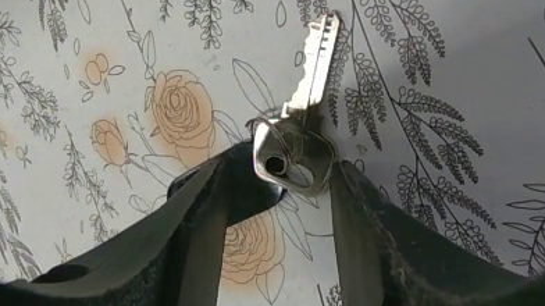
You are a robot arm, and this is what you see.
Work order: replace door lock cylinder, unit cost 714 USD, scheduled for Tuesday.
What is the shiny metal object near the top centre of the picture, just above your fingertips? It is a silver key.
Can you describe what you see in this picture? A silver key with a dark tag or fob lies between two dark gripper fingers on a pale surface printed with orange roses and leafy sprigs.
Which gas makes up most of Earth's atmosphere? Nitrogen
How far must you still advance to be level with the silver key near column 307, row 105, in centimeters? Return JSON. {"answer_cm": 1.6}
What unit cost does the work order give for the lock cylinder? 714 USD
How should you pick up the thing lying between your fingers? Grip it gently by its wide head.
Estimate how far the silver key near column 307, row 105 sits to the left or right of the gripper tips. Give it in centimeters. Return JSON. Count right as positive. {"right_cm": 0.8}
